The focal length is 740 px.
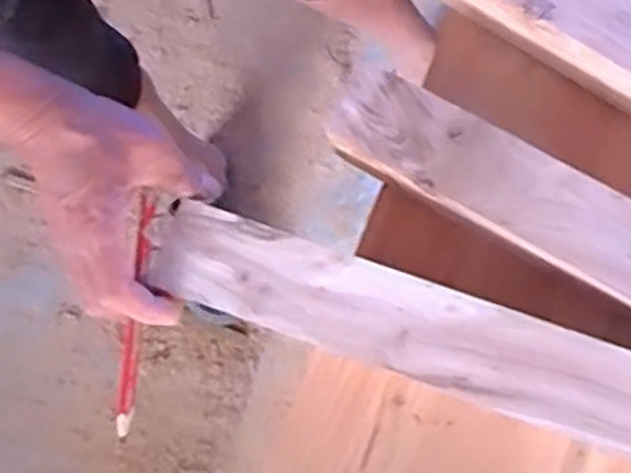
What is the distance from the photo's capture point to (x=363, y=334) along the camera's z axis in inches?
18.35

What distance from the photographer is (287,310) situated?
1.564 ft

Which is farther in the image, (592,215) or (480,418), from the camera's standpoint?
(480,418)

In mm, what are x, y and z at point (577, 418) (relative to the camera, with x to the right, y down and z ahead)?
(156, 107, 437)

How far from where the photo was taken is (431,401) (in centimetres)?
50.9

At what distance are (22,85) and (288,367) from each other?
0.725 metres

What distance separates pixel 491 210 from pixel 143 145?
221 mm

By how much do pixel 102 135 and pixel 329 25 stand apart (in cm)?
83.5

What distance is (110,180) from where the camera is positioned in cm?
46.4

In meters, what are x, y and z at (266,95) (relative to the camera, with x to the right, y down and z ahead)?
(-0.077, -0.237, 1.229)

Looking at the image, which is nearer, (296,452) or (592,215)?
(592,215)

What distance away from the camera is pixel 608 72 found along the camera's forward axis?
1.596ft

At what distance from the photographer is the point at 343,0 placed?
0.856 m

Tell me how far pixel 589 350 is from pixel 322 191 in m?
0.726

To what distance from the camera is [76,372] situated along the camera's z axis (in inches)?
46.17

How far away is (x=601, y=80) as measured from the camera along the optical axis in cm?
50.1

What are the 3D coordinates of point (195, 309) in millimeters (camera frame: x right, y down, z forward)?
(-173, 104, 1175)

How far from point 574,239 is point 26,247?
3.246 feet

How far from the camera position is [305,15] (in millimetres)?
1256

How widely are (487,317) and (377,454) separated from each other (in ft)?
0.406
